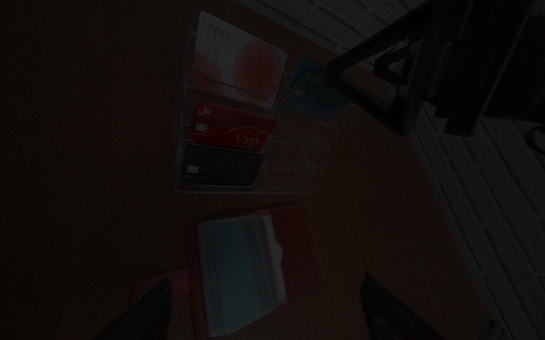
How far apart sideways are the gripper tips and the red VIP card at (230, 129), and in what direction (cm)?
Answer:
3.6 cm left.
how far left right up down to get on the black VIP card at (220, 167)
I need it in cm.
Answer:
4.8 cm left and 0.3 cm up.
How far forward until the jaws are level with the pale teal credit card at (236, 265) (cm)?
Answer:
About 7.4 cm.
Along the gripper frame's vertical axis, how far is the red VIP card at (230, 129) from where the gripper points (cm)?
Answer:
3.9 cm up.
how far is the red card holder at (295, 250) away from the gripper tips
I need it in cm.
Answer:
About 15.7 cm.
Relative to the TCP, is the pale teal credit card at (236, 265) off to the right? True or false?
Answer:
False.
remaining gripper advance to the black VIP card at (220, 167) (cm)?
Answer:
About 12.9 cm.
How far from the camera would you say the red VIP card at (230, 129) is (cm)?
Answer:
About 20.0 cm.
